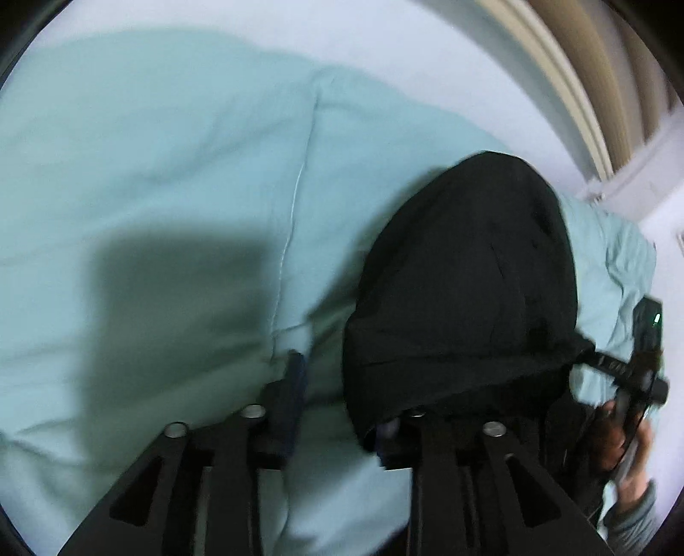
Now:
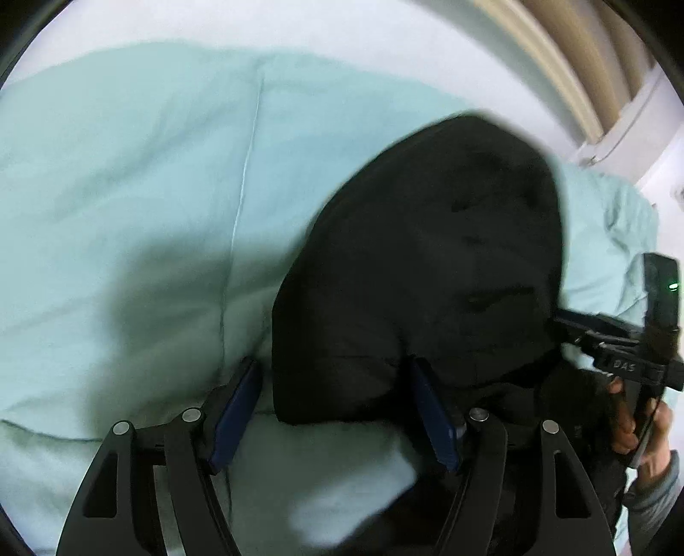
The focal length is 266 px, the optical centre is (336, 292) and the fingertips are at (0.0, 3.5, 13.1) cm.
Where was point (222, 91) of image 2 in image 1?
[279, 103]
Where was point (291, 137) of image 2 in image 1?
[344, 162]
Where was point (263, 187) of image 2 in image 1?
[314, 213]
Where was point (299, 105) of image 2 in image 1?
[353, 129]
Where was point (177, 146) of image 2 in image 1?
[228, 157]
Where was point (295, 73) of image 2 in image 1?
[350, 94]
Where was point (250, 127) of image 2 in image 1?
[303, 145]
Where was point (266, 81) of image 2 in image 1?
[322, 99]
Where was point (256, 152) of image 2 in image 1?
[309, 173]
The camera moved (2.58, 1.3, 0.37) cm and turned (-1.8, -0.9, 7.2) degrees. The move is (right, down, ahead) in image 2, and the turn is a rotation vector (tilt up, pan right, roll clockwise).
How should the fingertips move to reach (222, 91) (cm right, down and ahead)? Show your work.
Same point in image 1: (279, 103)
Lens distortion: too large to triangulate
Depth by eye ≈ 13.2 cm
Right of the camera ≈ -7.9 cm
Down from the camera ≈ -14.0 cm
Offset = (right, down, depth) − fingertips = (-7.9, -14.0, 13.2) − (0.0, 3.5, 13.1) = (-7.9, -17.5, 0.1) cm
Between the fingers? no
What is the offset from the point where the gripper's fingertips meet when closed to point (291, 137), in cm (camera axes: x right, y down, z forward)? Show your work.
Same point in image 1: (344, 162)
Lens distortion: too large to triangulate
Depth by eye ≈ 15.1 cm
Right of the camera ≈ -3.0 cm
Down from the camera ≈ -10.2 cm
Offset = (right, down, depth) − fingertips = (-3.0, -10.2, 15.1) − (0.0, 3.5, 13.1) = (-3.0, -13.7, 2.0) cm
Between the fingers? no
